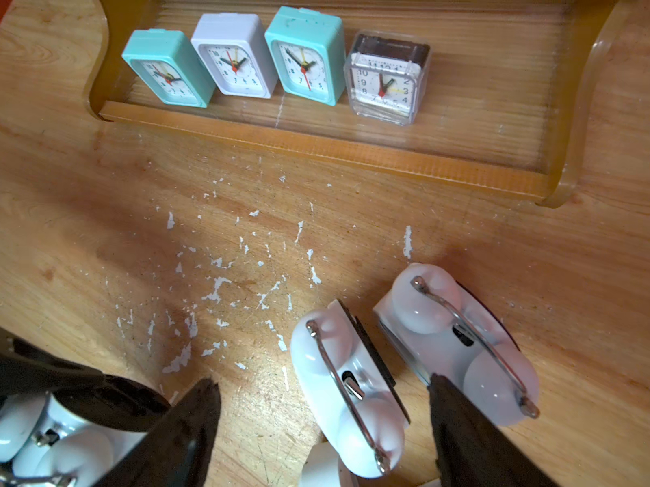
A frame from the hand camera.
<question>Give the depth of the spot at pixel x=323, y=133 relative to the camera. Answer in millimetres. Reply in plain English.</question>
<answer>From the lens, the spot at pixel x=323, y=133 is about 284 mm away.</answer>
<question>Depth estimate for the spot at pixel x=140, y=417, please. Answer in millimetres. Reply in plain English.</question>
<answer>From the look of it, the spot at pixel x=140, y=417 is 204 mm from the camera.</answer>
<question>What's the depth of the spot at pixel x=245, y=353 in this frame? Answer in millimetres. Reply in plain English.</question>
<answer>The camera sees the spot at pixel x=245, y=353 at a depth of 262 mm.</answer>
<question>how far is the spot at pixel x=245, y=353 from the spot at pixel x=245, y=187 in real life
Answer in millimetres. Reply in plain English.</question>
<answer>A straight line from the spot at pixel x=245, y=187 to the spot at pixel x=245, y=353 would be 159 mm long.</answer>
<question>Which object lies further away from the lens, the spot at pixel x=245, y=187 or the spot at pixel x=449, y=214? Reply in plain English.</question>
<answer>Between the spot at pixel x=245, y=187 and the spot at pixel x=449, y=214, the more distant from the lens is the spot at pixel x=245, y=187.</answer>
